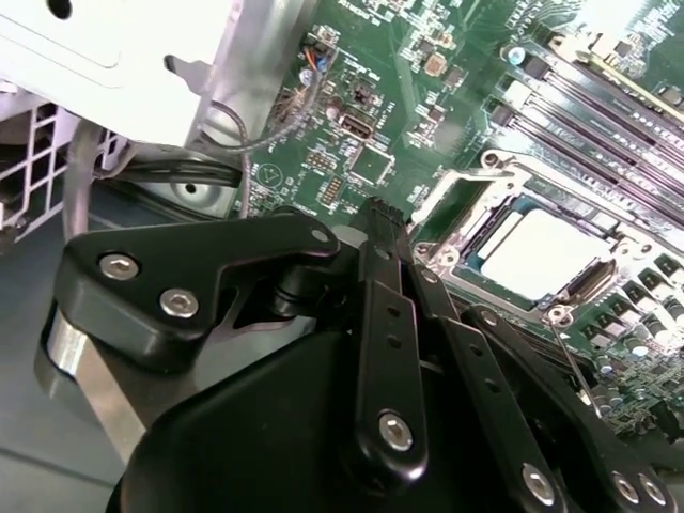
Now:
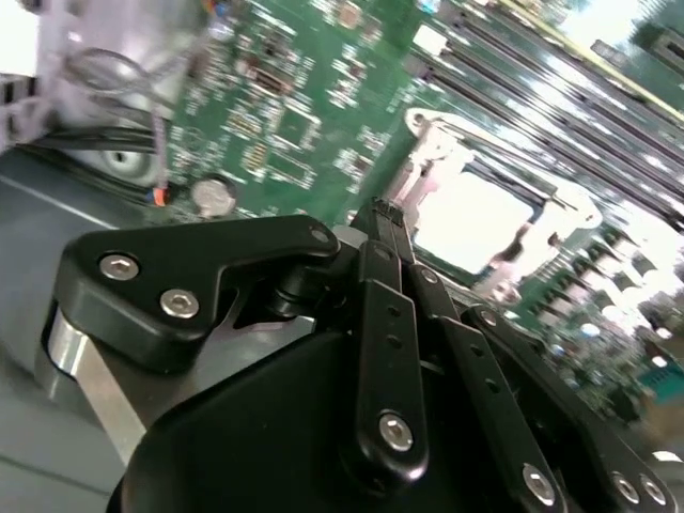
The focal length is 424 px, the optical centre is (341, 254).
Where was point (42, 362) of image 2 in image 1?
on the gripper
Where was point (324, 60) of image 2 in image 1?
[407, 104]
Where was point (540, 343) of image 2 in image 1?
[589, 362]
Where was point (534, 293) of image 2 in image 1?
[587, 316]
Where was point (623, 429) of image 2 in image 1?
[667, 443]
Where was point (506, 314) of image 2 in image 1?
[559, 336]
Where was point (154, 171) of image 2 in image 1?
[221, 202]
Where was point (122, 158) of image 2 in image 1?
[191, 189]
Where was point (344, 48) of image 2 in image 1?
[427, 94]
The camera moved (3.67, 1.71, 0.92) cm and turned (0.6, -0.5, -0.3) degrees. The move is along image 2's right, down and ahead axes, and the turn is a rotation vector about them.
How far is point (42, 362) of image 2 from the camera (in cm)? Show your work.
Match in image 1: it moves with the camera, so can't triangulate
Depth ≈ 8.0 cm
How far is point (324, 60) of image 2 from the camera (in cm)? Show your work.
Match in image 1: (407, 104)
Lens distortion: small
Corrected for the turn = (407, 104) rotated by (-0.6, 0.5, 0.3) degrees = (411, 109)
Disparity in x = 411 − 324 = 87 px
Pixels from centre = 411 − 341 = 70 px
Depth = (focal length × move right − pixels from centre × move ahead) ÷ disparity = (424 × 3.67 − 70 × 0.92) ÷ 87 = (1556.08 − 64.4) ÷ 87 = 1491.68 ÷ 87 = 17.1 cm
